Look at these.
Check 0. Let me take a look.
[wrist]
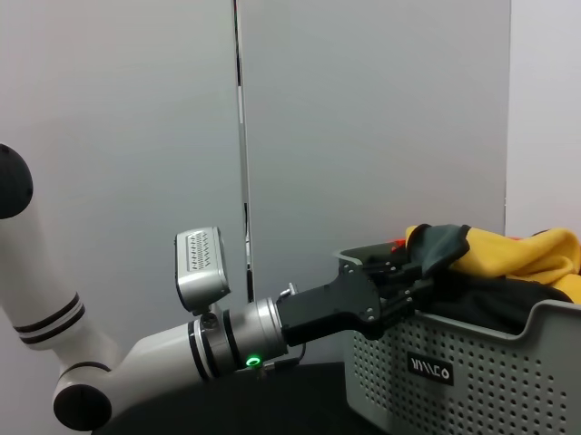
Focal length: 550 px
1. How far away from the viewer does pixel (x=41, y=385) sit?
Approx. 71.0 cm.
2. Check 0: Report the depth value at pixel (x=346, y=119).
Approx. 74.1 cm.
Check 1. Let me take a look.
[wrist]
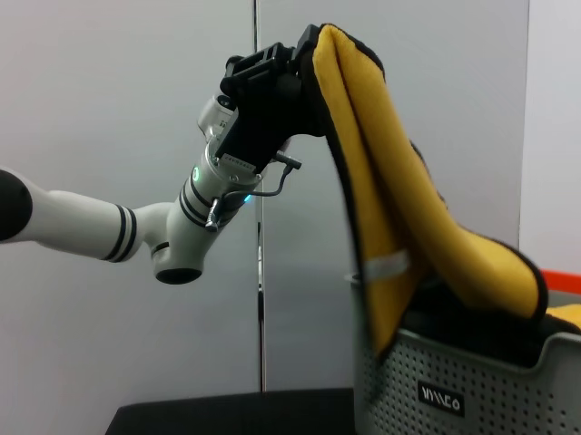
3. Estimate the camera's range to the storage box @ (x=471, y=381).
Approx. 48.4 cm.
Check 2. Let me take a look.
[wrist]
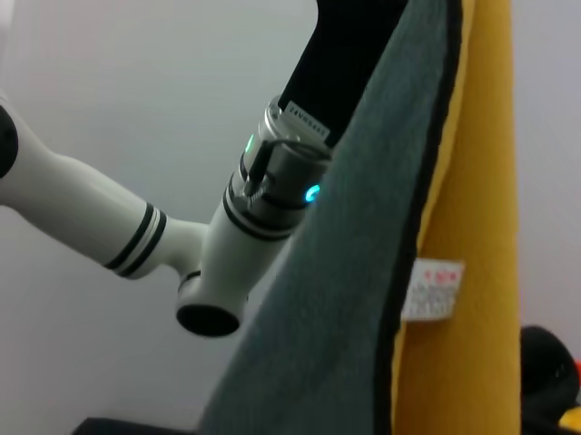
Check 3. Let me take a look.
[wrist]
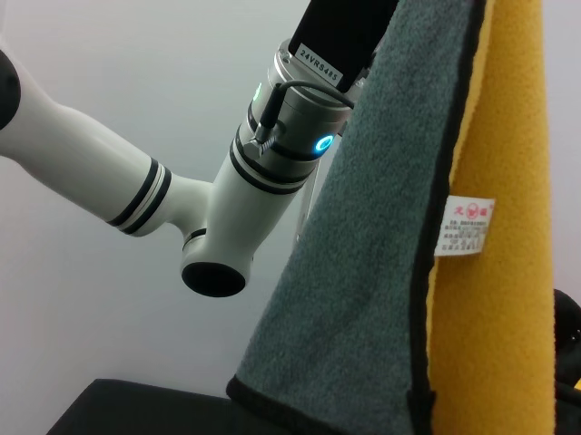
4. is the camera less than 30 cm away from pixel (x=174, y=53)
No.
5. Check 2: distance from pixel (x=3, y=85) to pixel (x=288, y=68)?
Approx. 29.6 cm.
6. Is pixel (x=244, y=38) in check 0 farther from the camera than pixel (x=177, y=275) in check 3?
Yes.
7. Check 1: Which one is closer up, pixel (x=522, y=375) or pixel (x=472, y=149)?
Pixel (x=522, y=375).
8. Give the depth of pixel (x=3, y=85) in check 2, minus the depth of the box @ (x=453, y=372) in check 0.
7.7 cm.
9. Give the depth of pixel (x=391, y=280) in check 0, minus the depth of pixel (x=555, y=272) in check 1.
-17.2 cm.
